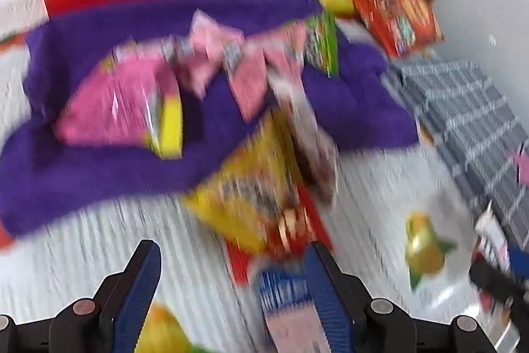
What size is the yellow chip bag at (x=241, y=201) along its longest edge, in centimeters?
About 7.7cm.
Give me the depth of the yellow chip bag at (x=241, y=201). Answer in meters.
About 0.183m.
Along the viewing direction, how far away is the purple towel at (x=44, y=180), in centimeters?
About 17.4cm.
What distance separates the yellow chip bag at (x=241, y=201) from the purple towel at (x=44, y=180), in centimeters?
About 12.9cm.
